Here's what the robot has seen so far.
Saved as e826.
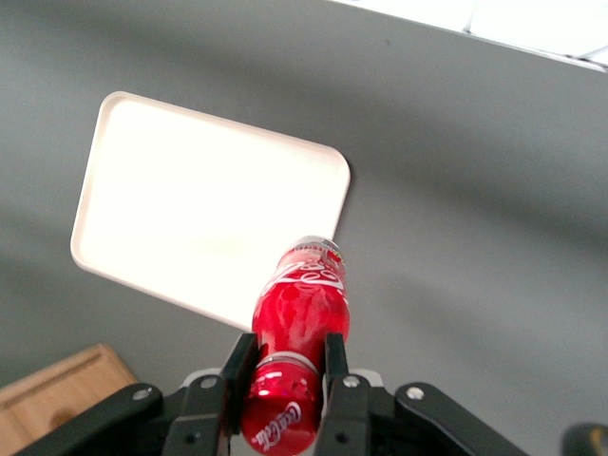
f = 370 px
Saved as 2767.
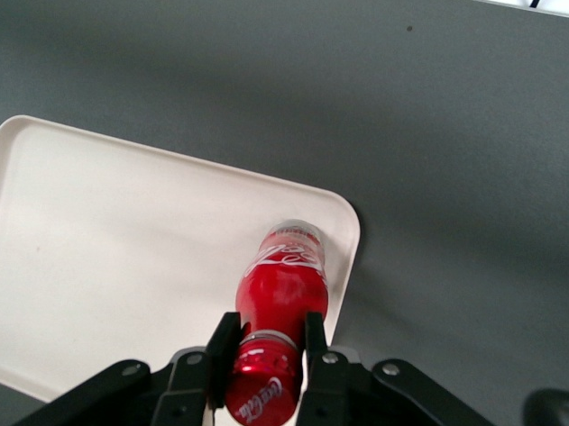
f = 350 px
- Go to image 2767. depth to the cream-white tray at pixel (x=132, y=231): 13.2 inches
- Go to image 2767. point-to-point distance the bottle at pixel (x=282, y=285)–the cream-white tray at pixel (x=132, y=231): 9.1 inches
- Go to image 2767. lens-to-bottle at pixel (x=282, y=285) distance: 6.2 inches
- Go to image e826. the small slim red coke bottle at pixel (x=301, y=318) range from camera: 5.9 inches
